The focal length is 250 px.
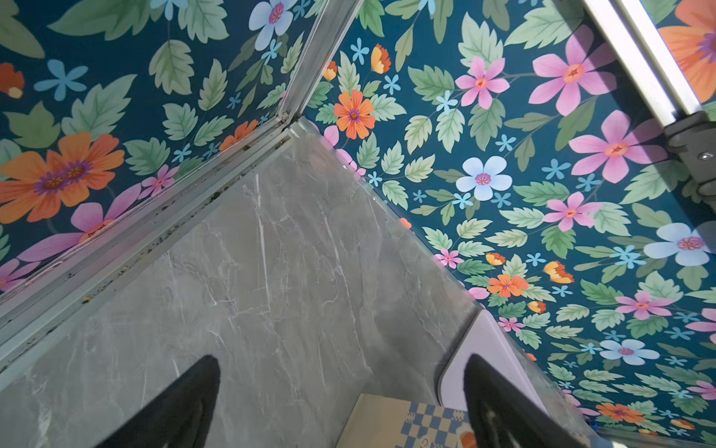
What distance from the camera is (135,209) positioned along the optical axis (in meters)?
0.330

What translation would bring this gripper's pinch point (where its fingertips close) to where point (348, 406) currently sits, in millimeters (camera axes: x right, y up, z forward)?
(3, -189, 263)

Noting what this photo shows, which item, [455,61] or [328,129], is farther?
[328,129]

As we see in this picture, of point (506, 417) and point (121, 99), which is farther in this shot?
point (121, 99)

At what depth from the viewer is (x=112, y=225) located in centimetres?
31.4

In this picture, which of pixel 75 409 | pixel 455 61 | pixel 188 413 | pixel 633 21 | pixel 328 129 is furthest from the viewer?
pixel 328 129

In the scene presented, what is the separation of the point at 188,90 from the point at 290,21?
0.174 metres

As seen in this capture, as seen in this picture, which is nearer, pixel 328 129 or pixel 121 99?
pixel 121 99

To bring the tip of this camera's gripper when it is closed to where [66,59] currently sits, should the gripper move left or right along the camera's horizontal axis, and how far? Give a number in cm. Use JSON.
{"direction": "left", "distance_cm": 19.3}

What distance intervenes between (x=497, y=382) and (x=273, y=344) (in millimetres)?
310

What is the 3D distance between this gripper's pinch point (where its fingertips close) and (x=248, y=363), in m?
0.269

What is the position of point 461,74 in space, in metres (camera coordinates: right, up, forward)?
(0.179, 0.220, 0.392)

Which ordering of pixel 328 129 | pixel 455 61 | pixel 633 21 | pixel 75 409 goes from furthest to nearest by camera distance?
pixel 328 129 > pixel 455 61 > pixel 633 21 > pixel 75 409

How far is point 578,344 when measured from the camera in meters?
0.588

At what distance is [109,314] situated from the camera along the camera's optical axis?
26.0cm

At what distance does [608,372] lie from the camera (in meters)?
0.593

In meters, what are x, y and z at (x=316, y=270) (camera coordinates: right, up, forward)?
(-0.051, -0.068, 0.407)

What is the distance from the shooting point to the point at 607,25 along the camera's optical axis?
274 millimetres

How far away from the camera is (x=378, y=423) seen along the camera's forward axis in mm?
308

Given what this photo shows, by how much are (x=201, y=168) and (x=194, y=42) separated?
180 millimetres

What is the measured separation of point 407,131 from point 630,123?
305 millimetres

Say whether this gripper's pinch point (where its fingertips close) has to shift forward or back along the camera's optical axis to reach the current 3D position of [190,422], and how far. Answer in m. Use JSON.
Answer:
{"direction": "back", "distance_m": 0.026}

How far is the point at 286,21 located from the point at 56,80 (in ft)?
0.883

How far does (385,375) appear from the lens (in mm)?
407

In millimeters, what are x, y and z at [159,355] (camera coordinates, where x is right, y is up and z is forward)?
(-200, -130, 268)

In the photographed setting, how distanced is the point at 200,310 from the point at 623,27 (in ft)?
1.833

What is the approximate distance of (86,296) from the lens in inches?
10.14
